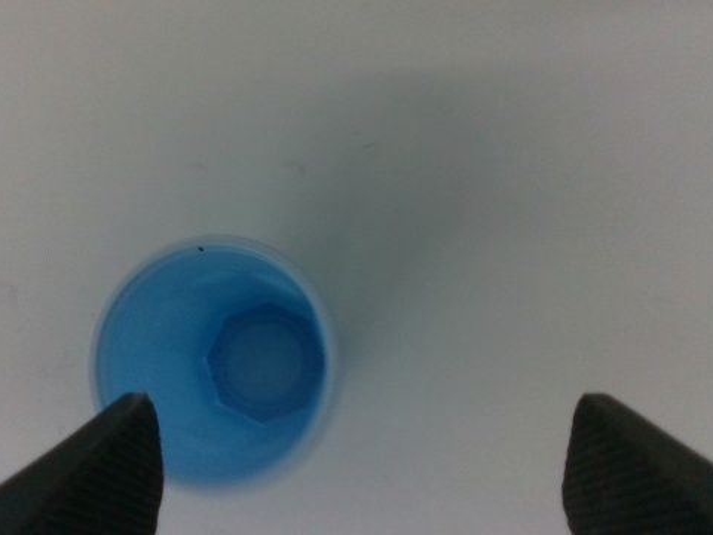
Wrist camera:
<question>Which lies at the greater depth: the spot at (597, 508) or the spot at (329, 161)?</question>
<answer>the spot at (329, 161)</answer>
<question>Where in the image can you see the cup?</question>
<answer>(213, 363)</answer>
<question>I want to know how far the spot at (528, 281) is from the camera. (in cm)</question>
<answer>26.3 centimetres</answer>
